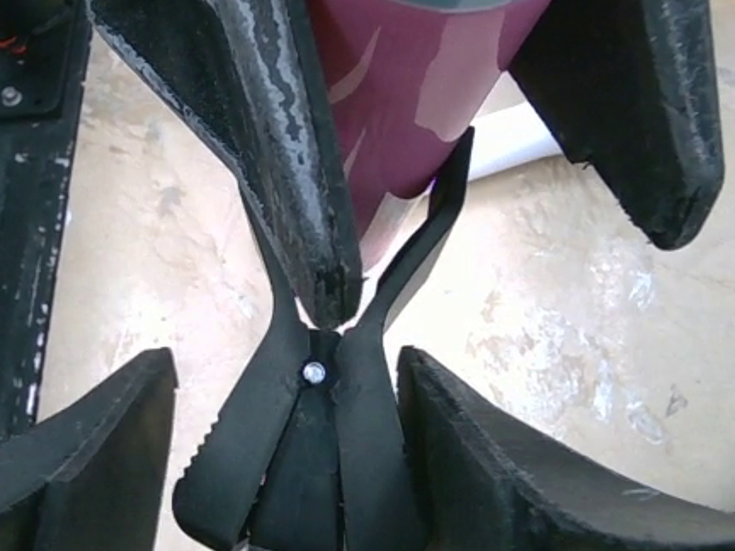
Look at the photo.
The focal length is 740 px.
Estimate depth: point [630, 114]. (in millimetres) 90 millimetres.
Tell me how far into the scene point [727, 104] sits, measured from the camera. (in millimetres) 485 millimetres.
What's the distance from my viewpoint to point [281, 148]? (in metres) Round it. 0.08 metres.
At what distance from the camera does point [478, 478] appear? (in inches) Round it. 4 inches.
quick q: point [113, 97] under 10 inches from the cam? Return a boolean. False
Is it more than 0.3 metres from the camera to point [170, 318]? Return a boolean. True
